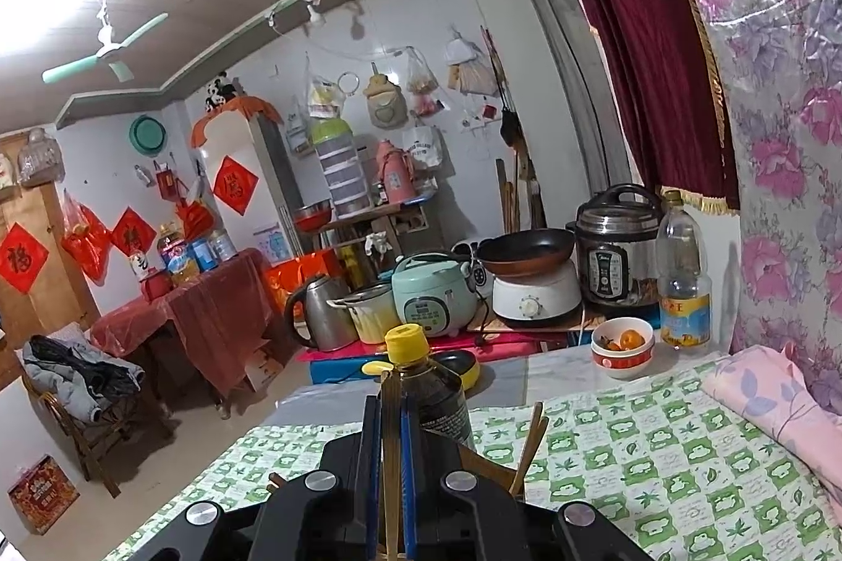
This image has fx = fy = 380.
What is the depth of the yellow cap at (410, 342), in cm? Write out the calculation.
Physical span ≈ 3.2 cm
Edges: (387, 349), (426, 339)
Apparent span = sqrt((426 - 387)^2 + (349 - 339)^2) = 40 px
Depth = focal length * physical span / apparent span = 380 * 3.2 / 40 = 30.4 cm
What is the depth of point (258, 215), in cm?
244.3
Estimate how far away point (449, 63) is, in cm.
197.4
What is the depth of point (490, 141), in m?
2.145
